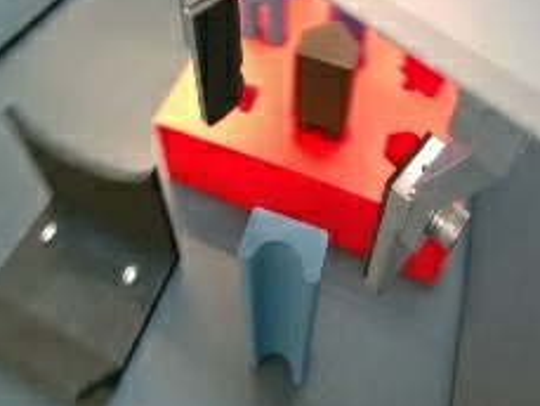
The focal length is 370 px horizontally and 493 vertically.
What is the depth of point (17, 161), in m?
0.33
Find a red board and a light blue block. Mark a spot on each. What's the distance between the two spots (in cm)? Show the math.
Red board: at (255, 156), depth ≈ 26.6 cm
Light blue block: at (281, 258), depth ≈ 18.2 cm
Difference across the image ≈ 5.6 cm
Depth difference = 26.6 - 18.2 = 8.4 cm
Total distance = sqrt(difference across the image^2 + depth difference^2) = sqrt(5.6^2 + 8.4^2) = 10.1 cm
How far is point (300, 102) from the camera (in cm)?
26.0
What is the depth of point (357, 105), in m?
0.29
